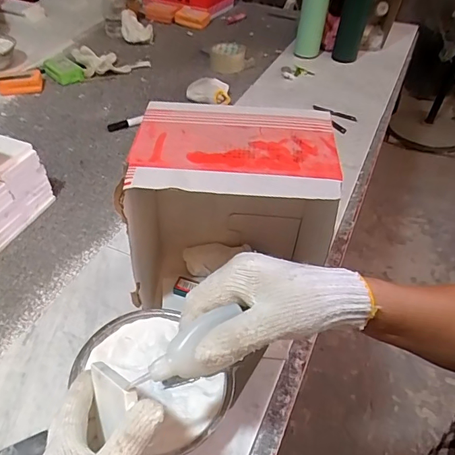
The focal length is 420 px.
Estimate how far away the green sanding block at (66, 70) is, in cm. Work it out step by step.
Endpoints: (47, 59), (81, 82)
True size ~ 10.2 cm
Apparent size = sqrt((81 - 47)**2 + (82 - 59)**2) = 41 px
Distance from the camera = focal length * true size / apparent size = 420 * 10.2 / 41 = 104.5 cm
